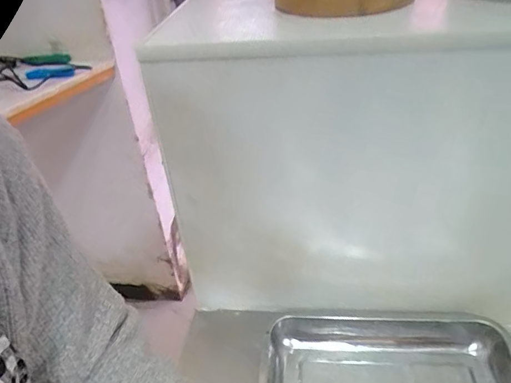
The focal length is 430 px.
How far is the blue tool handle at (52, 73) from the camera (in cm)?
107.9
